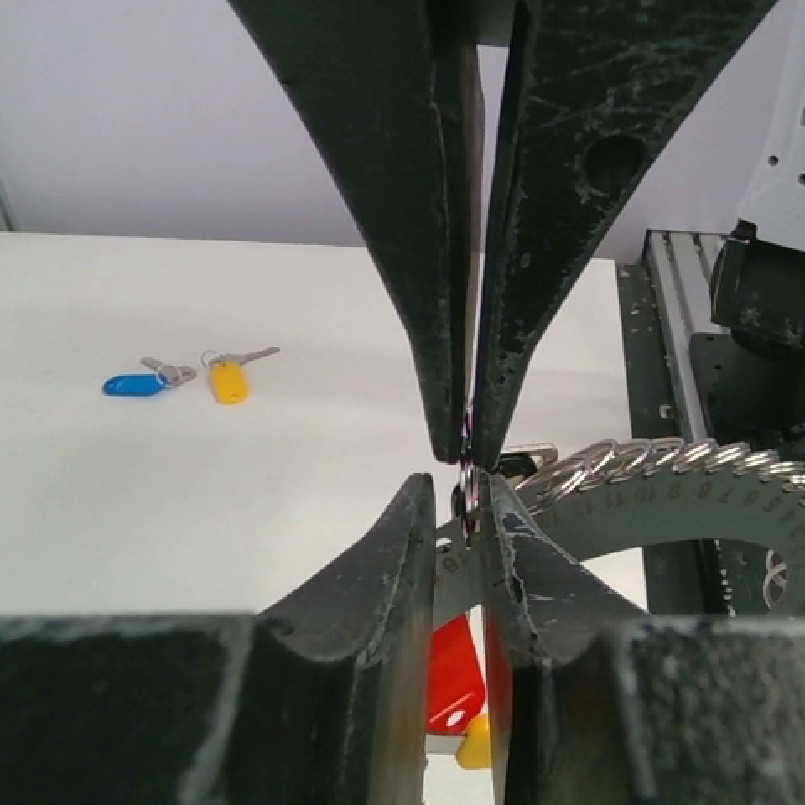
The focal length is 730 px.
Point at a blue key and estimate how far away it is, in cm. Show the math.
Pixel: (131, 384)
Edge pixels: (102, 387), (164, 384)
Apparent size = √((164 − 102)² + (387 − 384)²) = 62 px
Actual size ≈ 4.5 cm
Depth = focal length × actual size / apparent size = 730 × 4.5 / 62 = 53.0 cm
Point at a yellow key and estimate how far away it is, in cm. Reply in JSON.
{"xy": [225, 364], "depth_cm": 54.4}
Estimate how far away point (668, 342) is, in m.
0.588
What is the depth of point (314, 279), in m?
0.677
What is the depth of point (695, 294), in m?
0.640
